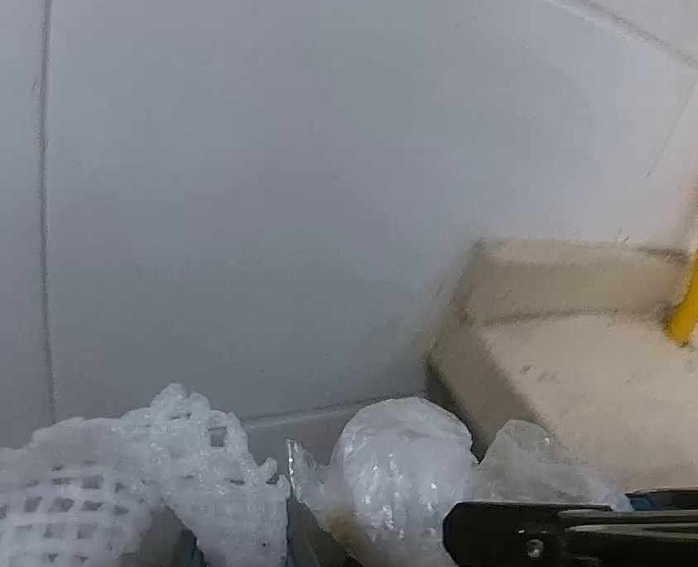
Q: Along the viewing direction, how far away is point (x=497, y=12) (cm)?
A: ~23.0 centimeters
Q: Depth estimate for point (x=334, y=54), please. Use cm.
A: ~21.2 centimeters
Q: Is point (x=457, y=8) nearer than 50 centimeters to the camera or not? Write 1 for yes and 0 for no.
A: 1
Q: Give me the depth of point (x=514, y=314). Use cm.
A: ~33.8 centimeters
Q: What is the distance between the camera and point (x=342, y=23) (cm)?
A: ~20.5 centimeters
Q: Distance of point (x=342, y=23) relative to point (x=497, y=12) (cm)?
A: ~6.9 centimeters
